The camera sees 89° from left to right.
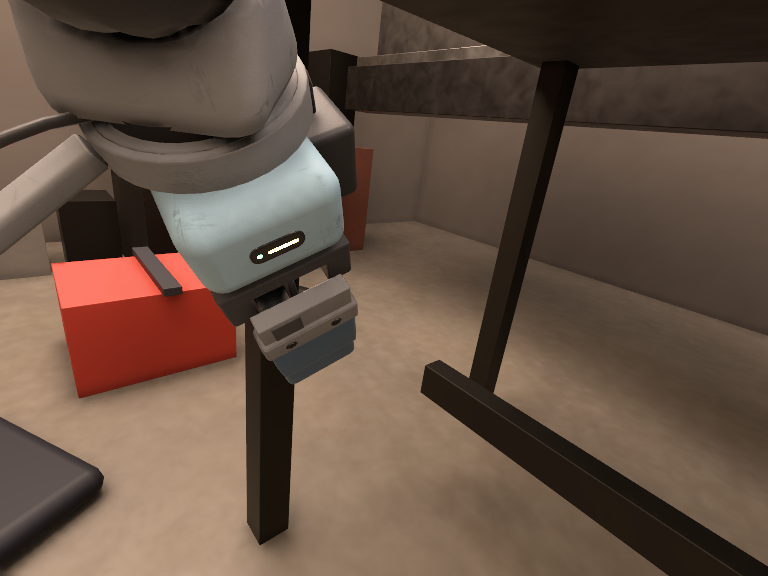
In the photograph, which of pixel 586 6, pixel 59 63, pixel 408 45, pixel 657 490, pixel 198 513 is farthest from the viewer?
pixel 408 45

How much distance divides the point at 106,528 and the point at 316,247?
2.398 ft

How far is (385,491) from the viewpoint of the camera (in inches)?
28.77

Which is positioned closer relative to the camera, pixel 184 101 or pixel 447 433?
pixel 184 101

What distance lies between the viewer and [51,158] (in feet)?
0.363

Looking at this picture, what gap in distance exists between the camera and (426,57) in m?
1.267

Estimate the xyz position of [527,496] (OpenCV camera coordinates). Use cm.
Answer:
(27.9, 40.5, 75.9)

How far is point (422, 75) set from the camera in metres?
1.240

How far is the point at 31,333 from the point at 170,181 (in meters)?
1.333

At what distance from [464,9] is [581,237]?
2.044 m

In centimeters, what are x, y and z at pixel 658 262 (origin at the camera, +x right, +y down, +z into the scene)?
(140.5, -13.1, 199.9)

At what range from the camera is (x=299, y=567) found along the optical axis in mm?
586

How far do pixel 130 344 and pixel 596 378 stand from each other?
4.216 ft

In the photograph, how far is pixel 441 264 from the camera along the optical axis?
7.095ft

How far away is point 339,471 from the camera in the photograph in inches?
29.96

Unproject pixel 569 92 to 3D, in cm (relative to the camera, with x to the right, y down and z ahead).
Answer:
(34.9, -36.8, 73.6)

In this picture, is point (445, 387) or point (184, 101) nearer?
point (184, 101)

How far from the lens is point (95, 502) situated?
643mm

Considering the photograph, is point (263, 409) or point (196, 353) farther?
point (196, 353)

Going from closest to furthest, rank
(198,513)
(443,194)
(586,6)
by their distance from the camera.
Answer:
(586,6), (198,513), (443,194)

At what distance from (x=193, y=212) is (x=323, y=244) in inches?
1.72

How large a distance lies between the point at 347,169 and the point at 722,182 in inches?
89.36

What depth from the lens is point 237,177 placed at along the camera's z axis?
11.5cm
